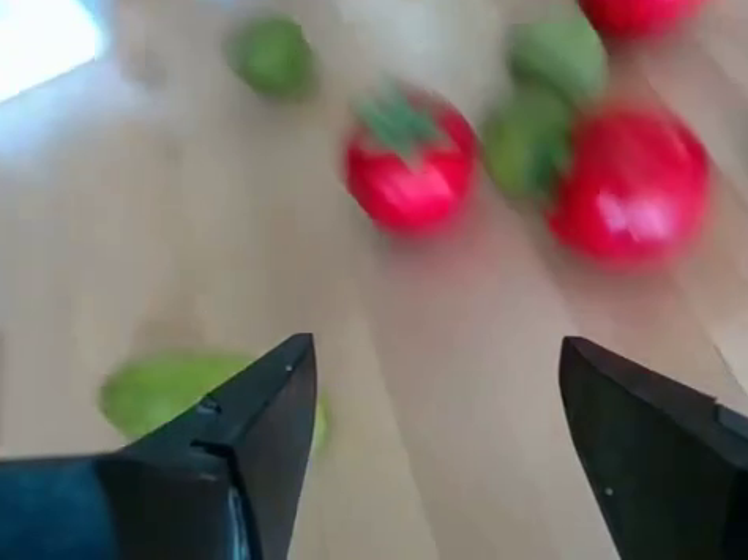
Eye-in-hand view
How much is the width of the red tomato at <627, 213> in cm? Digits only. 5.4
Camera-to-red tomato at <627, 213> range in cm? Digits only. 19.9
